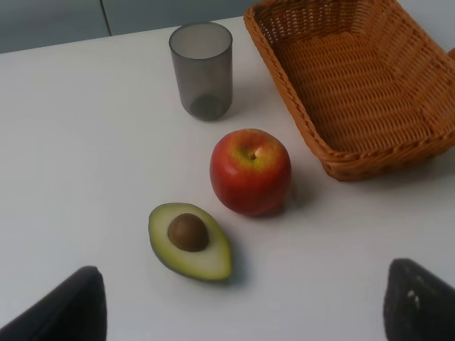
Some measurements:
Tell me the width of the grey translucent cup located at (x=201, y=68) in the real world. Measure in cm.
around 6.1 cm
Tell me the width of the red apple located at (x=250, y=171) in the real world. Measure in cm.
around 7.5 cm
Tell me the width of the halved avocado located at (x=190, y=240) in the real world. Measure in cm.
around 6.7 cm
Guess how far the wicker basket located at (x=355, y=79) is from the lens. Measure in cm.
around 53.2 cm
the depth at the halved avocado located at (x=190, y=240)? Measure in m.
around 0.360 m
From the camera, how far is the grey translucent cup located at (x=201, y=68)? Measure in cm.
around 44.1 cm
